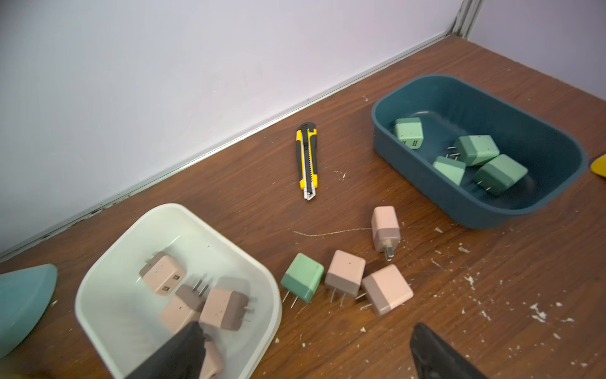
- jaws-to-dark teal bin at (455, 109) translation: right: 25.9 cm / up: 6.2 cm / forward: 32.9 cm
- the white tray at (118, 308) axial distance ahead of gripper: 14.0 cm
- the white tray L/R of the fingertips: left
- the mint green plug at (301, 278) horizontal offset from tool tip: left: 0.2 cm
